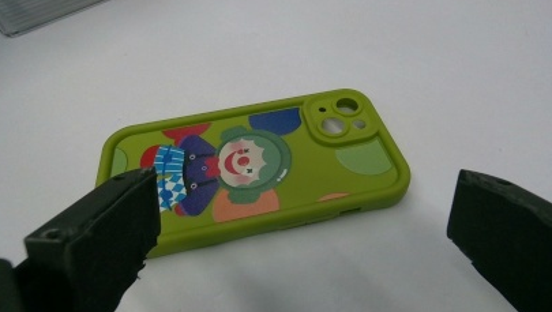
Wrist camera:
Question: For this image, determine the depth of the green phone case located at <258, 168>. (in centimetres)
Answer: The green phone case located at <258, 168> sits about 14.8 cm away.

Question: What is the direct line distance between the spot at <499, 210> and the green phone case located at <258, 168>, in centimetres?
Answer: 9.9 cm

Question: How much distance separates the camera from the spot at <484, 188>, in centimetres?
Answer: I'd estimate 7.6 cm.

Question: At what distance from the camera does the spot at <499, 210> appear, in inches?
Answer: The depth is 2.8 in.

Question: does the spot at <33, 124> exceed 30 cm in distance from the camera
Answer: no

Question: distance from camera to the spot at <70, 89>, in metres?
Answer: Somewhere near 0.209 m.

